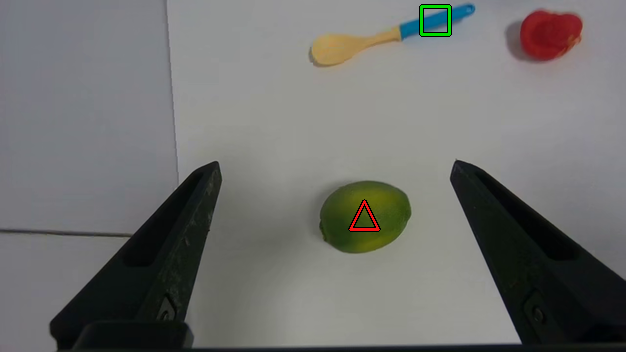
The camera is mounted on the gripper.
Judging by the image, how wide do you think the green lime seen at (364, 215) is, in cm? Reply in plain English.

8.5 cm, roughly.

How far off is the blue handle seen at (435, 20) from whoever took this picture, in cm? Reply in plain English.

About 33.4 cm from the camera.

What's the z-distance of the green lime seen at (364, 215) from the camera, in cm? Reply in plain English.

27.0 cm.

